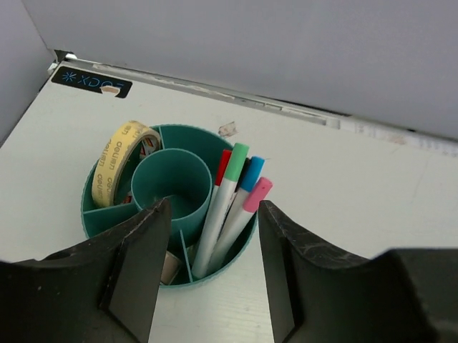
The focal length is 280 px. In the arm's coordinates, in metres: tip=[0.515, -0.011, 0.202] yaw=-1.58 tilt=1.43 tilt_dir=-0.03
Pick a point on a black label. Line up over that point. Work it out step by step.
Black label: at (67, 76)
Going straight down, the gripper lands at: (197, 256)
Error right in the picture ≈ -0.199 m
Error up in the picture ≈ 0.266 m
Picture right, in the arm's axes = (cos(yaw), sin(yaw)) = (cos(-1.58), sin(-1.58)) = (-0.009, -1.000)
Picture up, in the arm's axes = (-sin(yaw), cos(yaw)) = (1.000, -0.009)
Move = error right × picture right + error up × picture up = -0.199 × (-0.009, -1.000) + 0.266 × (1.000, -0.009) = (0.268, 0.197) m
New position = tip + move = (0.515, -0.011) + (0.268, 0.197) = (0.783, 0.186) m
Length of the move = √(0.268² + 0.197²) = 0.333 m
Lined up to begin with (within 0.02 m)? 0.333 ≥ 0.02, so no
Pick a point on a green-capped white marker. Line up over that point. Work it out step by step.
Green-capped white marker: at (217, 212)
Going straight down, the gripper lands at: (197, 256)
Error right in the picture ≈ 0.013 m
Error up in the picture ≈ 0.030 m
Picture right, in the arm's axes = (cos(yaw), sin(yaw)) = (cos(-1.58), sin(-1.58)) = (-0.009, -1.000)
Picture up, in the arm's axes = (-sin(yaw), cos(yaw)) = (1.000, -0.009)
Move = error right × picture right + error up × picture up = 0.013 × (-0.009, -1.000) + 0.030 × (1.000, -0.009) = (0.030, -0.013) m
New position = tip + move = (0.515, -0.011) + (0.030, -0.013) = (0.545, -0.024) m
Length of the move = √(0.030² + (-0.013)²) = 0.033 m
Lined up to begin with (within 0.02 m)? 0.033 ≥ 0.02, so no
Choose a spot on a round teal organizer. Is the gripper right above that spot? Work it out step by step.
Round teal organizer: at (193, 139)
Going straight down, the gripper lands at: (197, 256)
Error right in the picture ≈ -0.011 m
Error up in the picture ≈ 0.112 m
Picture right, in the arm's axes = (cos(yaw), sin(yaw)) = (cos(-1.58), sin(-1.58)) = (-0.009, -1.000)
Picture up, in the arm's axes = (-sin(yaw), cos(yaw)) = (1.000, -0.009)
Move = error right × picture right + error up × picture up = -0.011 × (-0.009, -1.000) + 0.112 × (1.000, -0.009) = (0.112, 0.010) m
New position = tip + move = (0.515, -0.011) + (0.112, 0.010) = (0.627, -0.001) m
Length of the move = √(0.112² + 0.010²) = 0.112 m
Lined up (within 0.02 m)? 0.112 ≥ 0.02, so no
